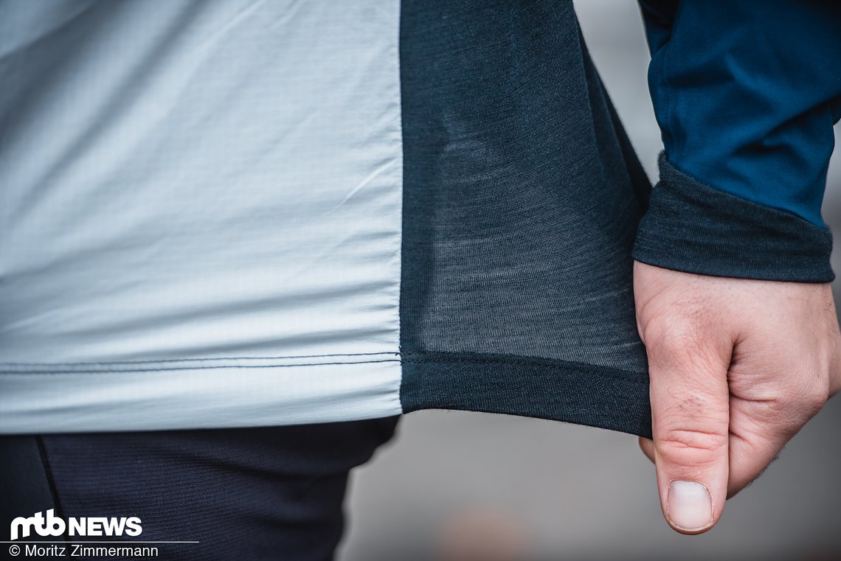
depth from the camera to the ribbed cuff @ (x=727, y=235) around 31.6 cm
